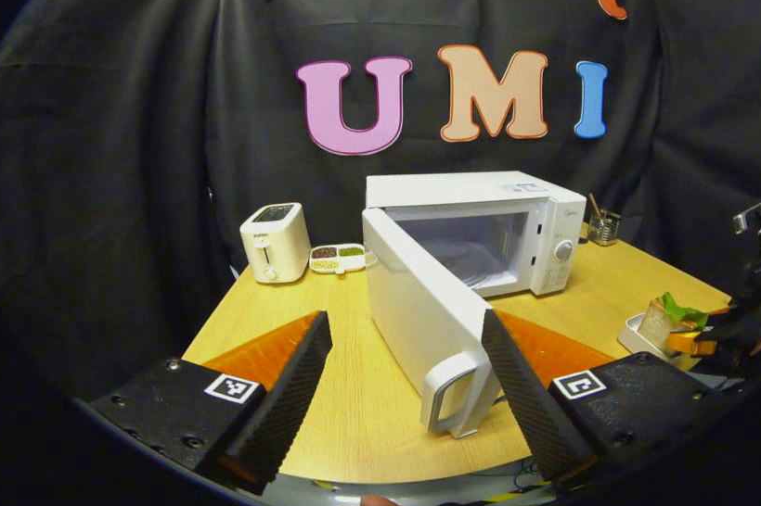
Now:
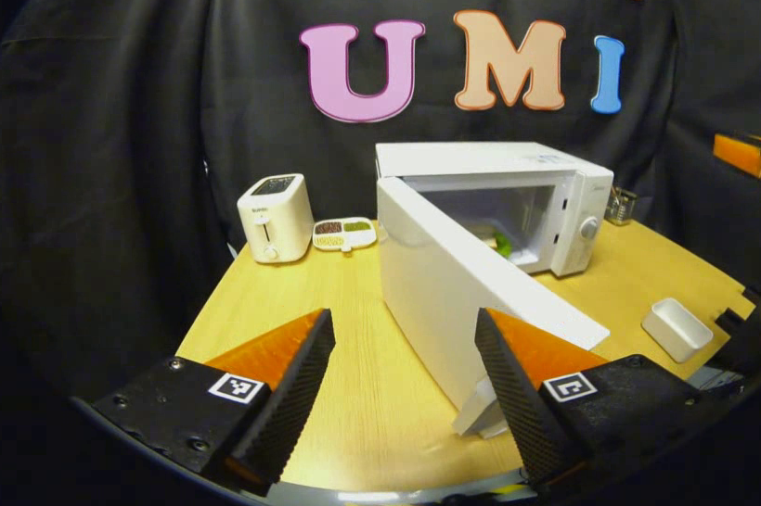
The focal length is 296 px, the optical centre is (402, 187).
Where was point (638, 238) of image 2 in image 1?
[623, 257]
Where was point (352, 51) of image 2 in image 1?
[345, 87]
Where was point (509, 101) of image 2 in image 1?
[492, 132]
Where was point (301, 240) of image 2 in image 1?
[298, 263]
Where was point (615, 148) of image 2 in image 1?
[602, 171]
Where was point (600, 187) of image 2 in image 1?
[573, 212]
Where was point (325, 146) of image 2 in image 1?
[321, 177]
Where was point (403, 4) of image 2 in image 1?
[391, 39]
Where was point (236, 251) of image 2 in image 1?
[238, 273]
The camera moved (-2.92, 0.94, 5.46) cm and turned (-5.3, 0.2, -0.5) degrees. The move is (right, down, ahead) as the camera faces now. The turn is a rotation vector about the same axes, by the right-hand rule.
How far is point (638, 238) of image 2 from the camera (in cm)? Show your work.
In image 1: (623, 257)
Lens distortion: too large to triangulate
Estimated depth ≈ 60.6 cm
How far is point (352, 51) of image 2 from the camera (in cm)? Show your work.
In image 1: (345, 87)
Lens distortion: too large to triangulate
Estimated depth ≈ 66.8 cm
